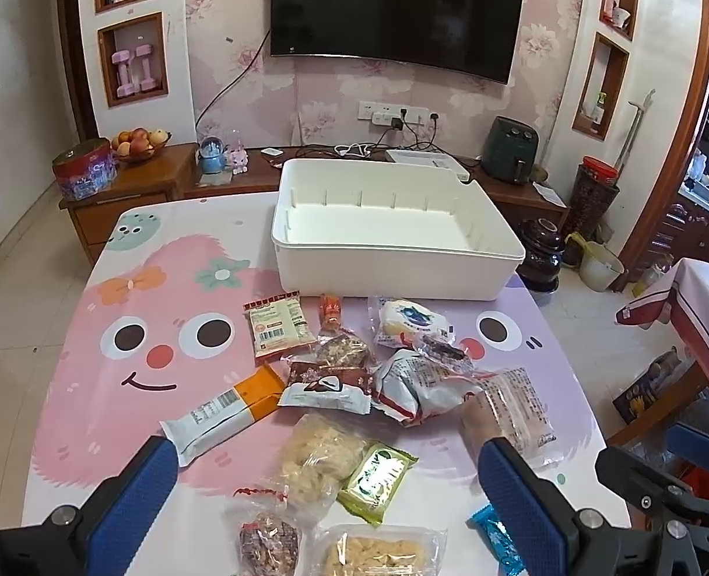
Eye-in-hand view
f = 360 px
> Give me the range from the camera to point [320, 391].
0.309 meters
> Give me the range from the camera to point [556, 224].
1.618 meters
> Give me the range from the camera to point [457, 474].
0.296 meters
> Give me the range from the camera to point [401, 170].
0.584 meters
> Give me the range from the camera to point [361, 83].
1.442 meters
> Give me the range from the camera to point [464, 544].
0.245 meters
